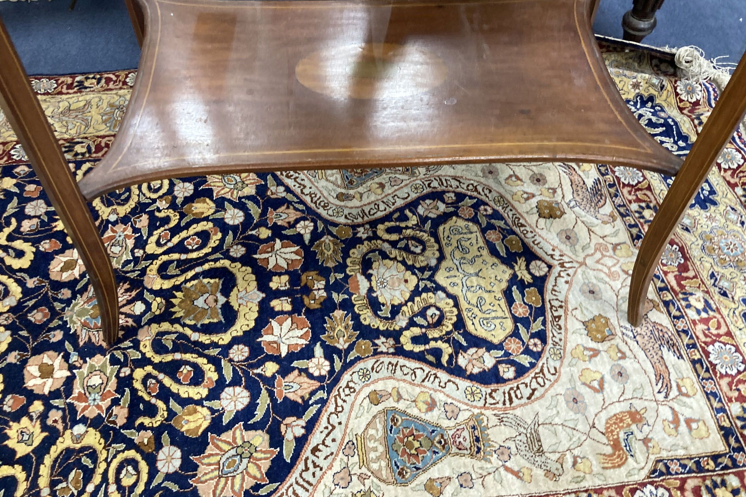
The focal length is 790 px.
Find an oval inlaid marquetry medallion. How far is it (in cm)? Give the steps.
Pixel: (372, 71)
Edge pixels: (296, 72), (446, 69)
Size in the image = sqrt((446 - 296)**2 + (72 - 69)**2) = 150 px
True size ~ 15.0 cm
Depth = focal length * true size / size in the image = 790 * 15.0 / 150 = 79.0 cm
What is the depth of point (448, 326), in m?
0.856
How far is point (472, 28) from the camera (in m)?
0.837
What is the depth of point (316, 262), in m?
0.908
